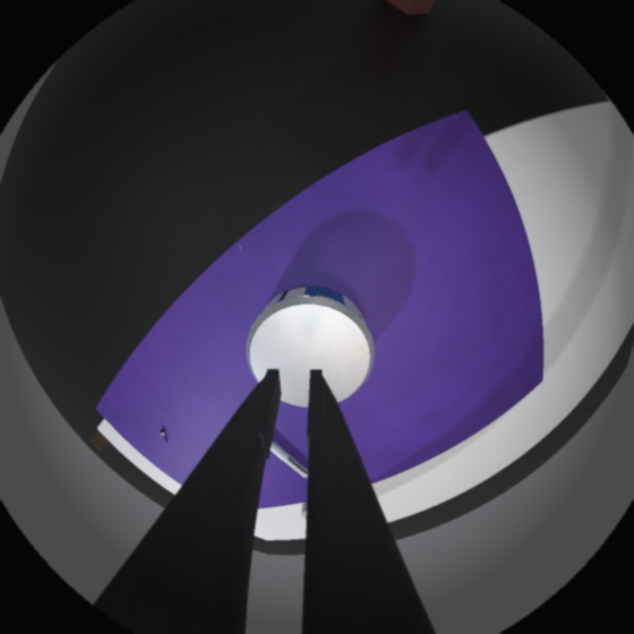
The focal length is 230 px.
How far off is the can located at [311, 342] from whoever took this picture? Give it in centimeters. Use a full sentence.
In this image, the depth of the can located at [311, 342] is roughly 13.6 cm.
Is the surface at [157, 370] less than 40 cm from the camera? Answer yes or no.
Yes.
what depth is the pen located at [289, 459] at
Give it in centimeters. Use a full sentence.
From the viewpoint of this photo, the pen located at [289, 459] is 22.1 cm away.
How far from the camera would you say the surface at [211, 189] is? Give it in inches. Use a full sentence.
The surface at [211, 189] appears at a camera distance of 31.1 in.
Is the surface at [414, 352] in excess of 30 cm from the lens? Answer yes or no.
No.
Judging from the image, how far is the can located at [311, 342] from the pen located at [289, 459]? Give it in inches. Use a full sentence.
The pen located at [289, 459] lies at a distance from the can located at [311, 342] of about 6.7 in.
